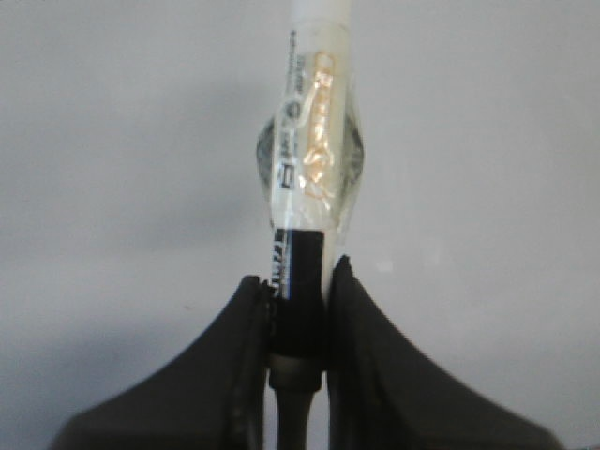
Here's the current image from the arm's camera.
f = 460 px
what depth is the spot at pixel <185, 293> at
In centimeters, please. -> About 24.0 centimeters from the camera.
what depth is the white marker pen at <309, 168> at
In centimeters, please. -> About 10.8 centimeters from the camera.
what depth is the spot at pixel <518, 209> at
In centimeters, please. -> About 25.0 centimeters from the camera.
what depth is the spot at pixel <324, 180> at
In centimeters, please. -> About 10.8 centimeters from the camera.
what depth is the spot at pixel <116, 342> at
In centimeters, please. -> About 24.6 centimeters from the camera.
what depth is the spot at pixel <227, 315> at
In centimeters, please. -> About 9.8 centimeters from the camera.
